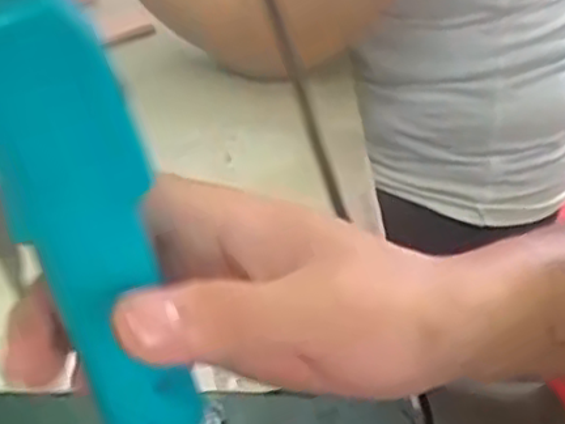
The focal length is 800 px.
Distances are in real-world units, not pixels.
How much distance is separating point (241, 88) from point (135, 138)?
45.0 centimetres

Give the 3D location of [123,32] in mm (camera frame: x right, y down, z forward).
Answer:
(-158, -179, 781)

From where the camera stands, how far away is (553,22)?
690 mm

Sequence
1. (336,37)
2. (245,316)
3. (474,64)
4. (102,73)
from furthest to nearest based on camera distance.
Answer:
(474,64), (336,37), (245,316), (102,73)

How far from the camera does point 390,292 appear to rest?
0.250m

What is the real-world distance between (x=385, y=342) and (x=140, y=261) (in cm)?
7.7

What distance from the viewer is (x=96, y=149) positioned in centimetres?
21.8

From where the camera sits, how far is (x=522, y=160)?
734 mm

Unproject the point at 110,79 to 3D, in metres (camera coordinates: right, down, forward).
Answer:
(-0.046, -0.036, 0.211)

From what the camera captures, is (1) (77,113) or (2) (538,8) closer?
(1) (77,113)

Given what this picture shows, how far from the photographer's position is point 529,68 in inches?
27.44

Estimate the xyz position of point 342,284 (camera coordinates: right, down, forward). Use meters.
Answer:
(0.018, 0.022, 0.248)

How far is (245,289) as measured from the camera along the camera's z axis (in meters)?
0.236

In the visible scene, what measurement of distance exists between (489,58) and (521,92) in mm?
44

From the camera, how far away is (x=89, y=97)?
210mm

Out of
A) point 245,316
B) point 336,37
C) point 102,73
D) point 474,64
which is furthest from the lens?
point 474,64

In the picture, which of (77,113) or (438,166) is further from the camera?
(438,166)

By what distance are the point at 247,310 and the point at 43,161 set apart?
0.071 meters

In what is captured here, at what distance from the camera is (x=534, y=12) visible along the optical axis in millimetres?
677

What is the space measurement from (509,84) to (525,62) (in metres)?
0.022

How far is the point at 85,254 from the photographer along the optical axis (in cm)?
22.8

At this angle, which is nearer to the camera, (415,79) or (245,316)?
(245,316)
